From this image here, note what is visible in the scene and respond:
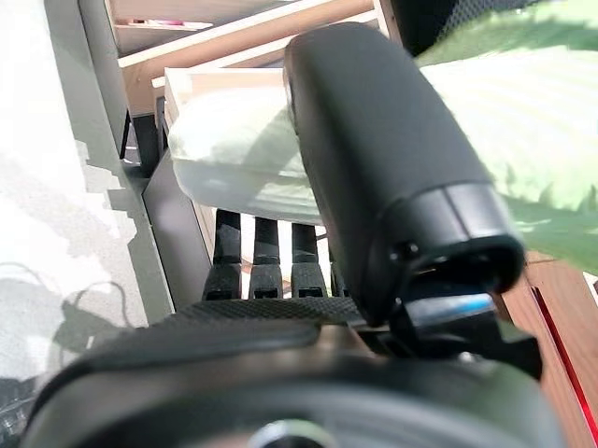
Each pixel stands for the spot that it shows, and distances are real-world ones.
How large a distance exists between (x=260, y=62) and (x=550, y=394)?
73.9cm

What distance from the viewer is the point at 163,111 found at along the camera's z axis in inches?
21.20

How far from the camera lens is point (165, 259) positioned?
2.414 ft

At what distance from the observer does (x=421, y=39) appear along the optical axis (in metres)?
0.49

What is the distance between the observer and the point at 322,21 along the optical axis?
52.9 cm

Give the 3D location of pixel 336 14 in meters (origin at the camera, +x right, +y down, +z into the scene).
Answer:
(0.077, -0.378, 0.525)

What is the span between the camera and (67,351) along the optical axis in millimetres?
578

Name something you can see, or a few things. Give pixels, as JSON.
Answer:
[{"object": "stalk", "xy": [234, 150]}]

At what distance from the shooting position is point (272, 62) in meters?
0.54

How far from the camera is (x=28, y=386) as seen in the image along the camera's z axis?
520 millimetres

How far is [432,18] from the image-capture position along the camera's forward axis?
0.47 metres

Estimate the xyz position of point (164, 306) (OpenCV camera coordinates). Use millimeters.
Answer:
(-338, 229, 738)
